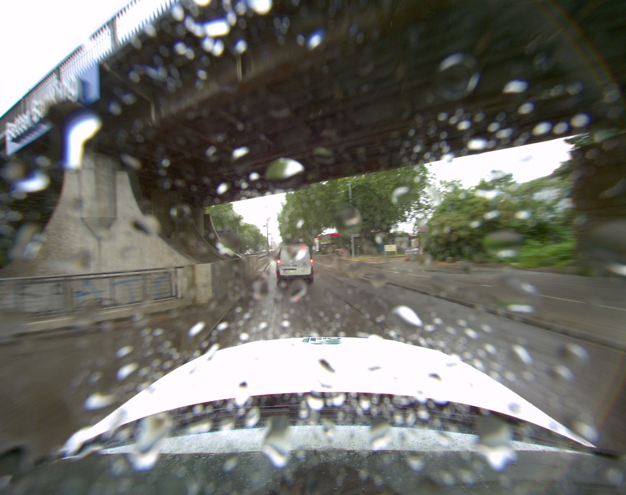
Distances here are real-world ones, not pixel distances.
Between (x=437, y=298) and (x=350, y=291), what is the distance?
2.91 metres

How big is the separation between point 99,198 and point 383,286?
10.4 metres

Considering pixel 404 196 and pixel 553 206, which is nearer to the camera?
pixel 553 206

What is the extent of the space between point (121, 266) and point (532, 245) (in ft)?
63.5

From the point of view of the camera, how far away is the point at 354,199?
30.0 m

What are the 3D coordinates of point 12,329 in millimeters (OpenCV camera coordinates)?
(-5240, 1410, 4287)

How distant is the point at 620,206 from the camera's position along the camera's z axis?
7520mm

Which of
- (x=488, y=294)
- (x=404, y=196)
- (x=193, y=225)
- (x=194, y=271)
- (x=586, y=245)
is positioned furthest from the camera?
(x=404, y=196)

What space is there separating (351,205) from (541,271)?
2246 centimetres

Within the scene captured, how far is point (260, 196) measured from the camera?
16.8 m

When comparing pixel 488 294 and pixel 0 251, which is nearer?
pixel 488 294

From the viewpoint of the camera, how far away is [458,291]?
292 inches

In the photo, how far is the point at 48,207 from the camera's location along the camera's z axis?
18045mm

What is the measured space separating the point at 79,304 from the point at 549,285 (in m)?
12.3

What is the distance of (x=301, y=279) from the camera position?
10413 millimetres

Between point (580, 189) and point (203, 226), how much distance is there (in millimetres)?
19873

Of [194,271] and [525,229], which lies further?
[525,229]

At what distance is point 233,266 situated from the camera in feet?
29.3

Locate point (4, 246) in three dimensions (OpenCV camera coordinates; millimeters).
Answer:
(-19183, -71, 15300)

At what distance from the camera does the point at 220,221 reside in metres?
62.7

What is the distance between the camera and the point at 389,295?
771 centimetres

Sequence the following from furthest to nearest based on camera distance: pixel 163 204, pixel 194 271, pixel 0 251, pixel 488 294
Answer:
pixel 0 251 → pixel 163 204 → pixel 488 294 → pixel 194 271

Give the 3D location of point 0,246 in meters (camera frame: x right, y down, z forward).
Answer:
(-19.24, -0.07, 15.14)
